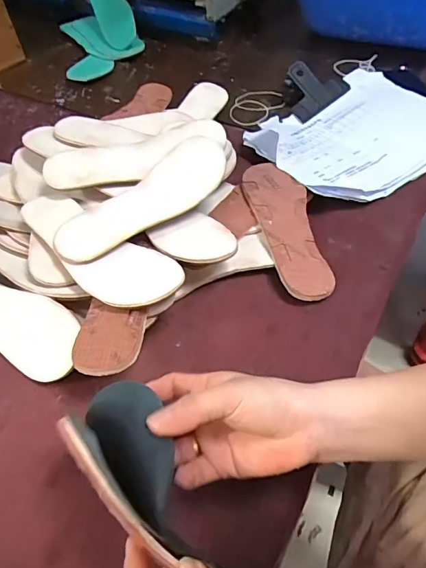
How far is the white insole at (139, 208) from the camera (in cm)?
50.9
